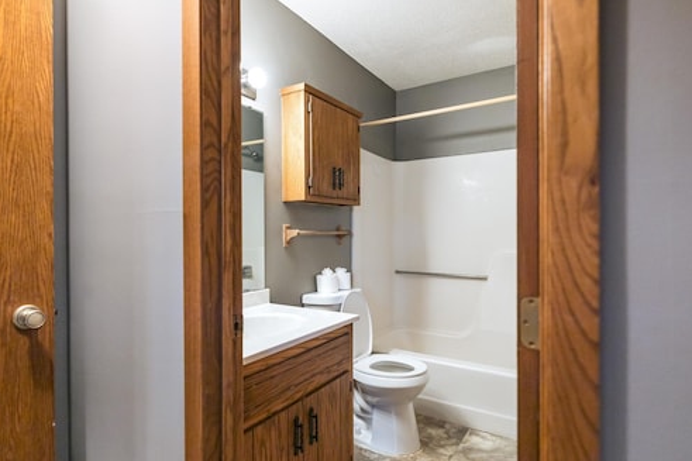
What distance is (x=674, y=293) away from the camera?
0.44 metres

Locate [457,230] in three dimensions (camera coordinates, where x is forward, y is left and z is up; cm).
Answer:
(304, -91, 0)

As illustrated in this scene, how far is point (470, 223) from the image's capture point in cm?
298

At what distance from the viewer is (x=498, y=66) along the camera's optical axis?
2872 millimetres

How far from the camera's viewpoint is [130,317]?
975mm

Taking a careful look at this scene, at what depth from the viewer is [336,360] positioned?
62.1 inches

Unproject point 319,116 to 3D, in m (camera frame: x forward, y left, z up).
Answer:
(2.10, 0.16, 0.66)

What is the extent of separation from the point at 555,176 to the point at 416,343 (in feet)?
9.40

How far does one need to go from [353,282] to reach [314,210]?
672 millimetres

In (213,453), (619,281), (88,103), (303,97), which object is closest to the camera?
(619,281)

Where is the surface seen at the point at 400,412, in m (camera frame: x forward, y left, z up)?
(2.06, -0.30, -1.02)

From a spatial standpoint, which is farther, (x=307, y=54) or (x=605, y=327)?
(x=307, y=54)

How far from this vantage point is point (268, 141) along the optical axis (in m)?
2.04

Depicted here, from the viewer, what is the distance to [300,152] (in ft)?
6.69

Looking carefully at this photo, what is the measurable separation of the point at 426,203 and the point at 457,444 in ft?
5.90

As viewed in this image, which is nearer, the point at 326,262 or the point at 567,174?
the point at 567,174

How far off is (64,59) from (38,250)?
2.04ft

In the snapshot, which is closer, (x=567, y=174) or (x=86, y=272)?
(x=567, y=174)

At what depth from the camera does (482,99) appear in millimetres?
2969

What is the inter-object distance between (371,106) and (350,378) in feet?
6.96

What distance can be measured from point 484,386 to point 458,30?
2279 mm

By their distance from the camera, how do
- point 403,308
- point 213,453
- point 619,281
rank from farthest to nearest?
1. point 403,308
2. point 213,453
3. point 619,281

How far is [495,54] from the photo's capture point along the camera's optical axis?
2679 mm
